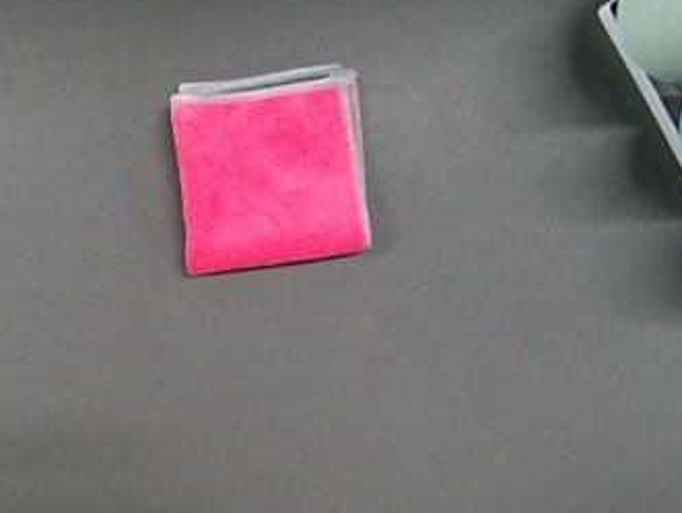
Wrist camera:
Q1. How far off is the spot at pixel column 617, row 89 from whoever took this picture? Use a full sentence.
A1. From the viewpoint of this photo, the spot at pixel column 617, row 89 is 55.9 centimeters away.

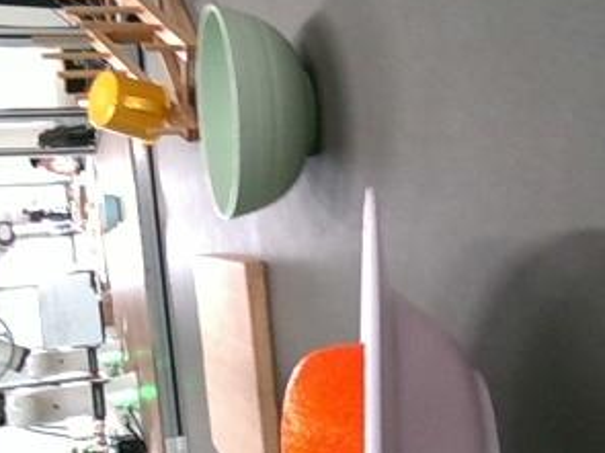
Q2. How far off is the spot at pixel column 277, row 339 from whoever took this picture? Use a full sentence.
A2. From the viewpoint of this photo, the spot at pixel column 277, row 339 is 66.5 centimeters away.

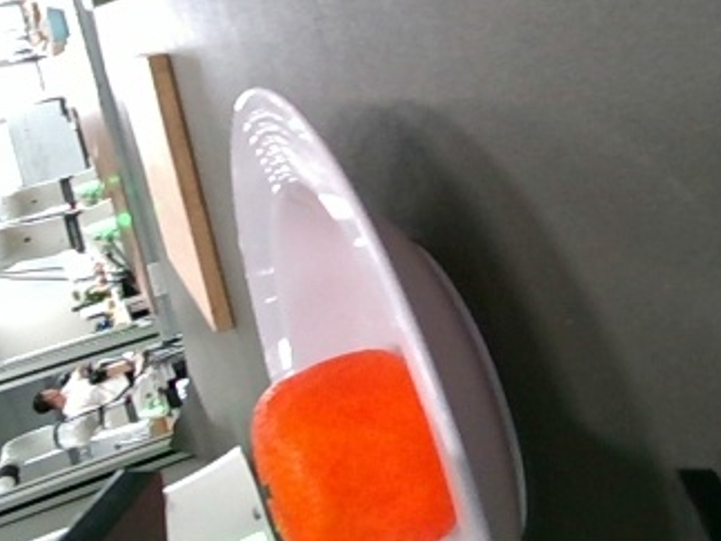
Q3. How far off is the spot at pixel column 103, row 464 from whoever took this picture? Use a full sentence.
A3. From the viewpoint of this photo, the spot at pixel column 103, row 464 is 156.3 centimeters away.

